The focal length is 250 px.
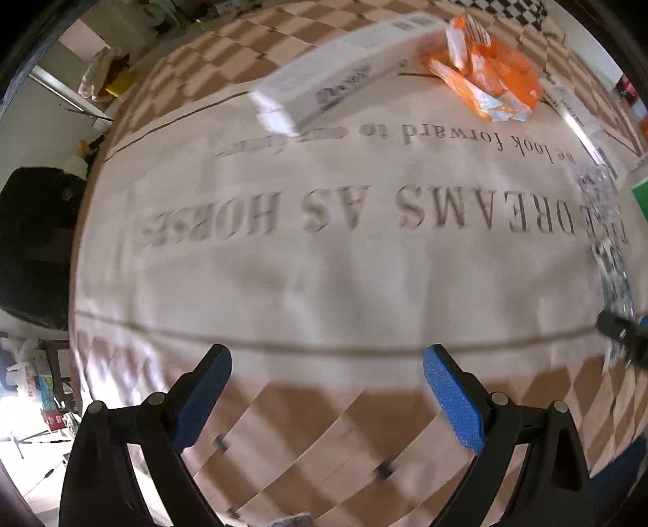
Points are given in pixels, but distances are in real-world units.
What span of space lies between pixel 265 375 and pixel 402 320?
0.08 meters

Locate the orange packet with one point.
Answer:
(486, 68)

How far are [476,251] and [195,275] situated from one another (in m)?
0.17

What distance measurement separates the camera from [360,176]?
0.447 ft

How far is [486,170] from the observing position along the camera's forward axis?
4.86 inches

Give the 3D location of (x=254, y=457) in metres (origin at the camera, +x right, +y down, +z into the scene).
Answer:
(-0.045, 0.119, 0.124)

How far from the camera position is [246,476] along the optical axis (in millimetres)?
123

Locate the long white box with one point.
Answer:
(344, 68)

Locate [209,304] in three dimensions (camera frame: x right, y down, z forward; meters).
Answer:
(-0.072, 0.019, 0.143)

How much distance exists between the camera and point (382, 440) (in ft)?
0.37

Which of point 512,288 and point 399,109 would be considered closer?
point 512,288

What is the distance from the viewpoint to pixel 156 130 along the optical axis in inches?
7.51

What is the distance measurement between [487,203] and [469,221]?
0.02 m

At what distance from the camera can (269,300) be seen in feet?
0.45

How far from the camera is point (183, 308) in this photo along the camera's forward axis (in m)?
0.15

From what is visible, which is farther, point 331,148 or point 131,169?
point 131,169

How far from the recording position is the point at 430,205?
12.7cm

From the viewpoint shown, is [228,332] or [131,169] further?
[131,169]

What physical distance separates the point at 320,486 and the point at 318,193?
0.18 metres
